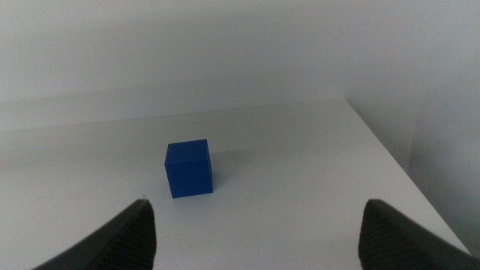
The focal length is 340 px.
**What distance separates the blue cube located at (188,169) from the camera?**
39.5 cm.

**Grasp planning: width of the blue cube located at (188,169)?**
5.2 cm.

